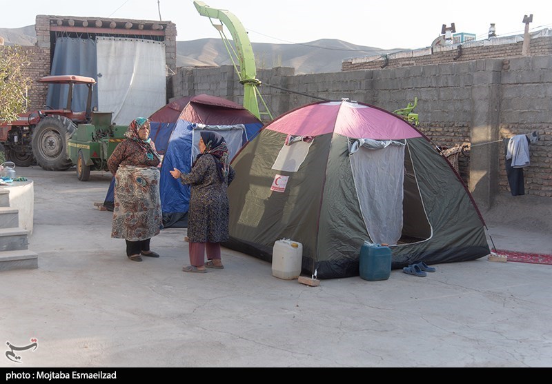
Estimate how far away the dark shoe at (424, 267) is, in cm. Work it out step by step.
Opposite edges: (416, 263), (434, 272)
Actual size across the line of sight ≈ 21.3 cm
Size in the image = √((434 − 416)² + (272 − 263)²) = 20 px
Focal length ≈ 680 px
Depth = focal length × actual size ÷ size in the image = 680 × 21.3 ÷ 20 = 724.2 cm
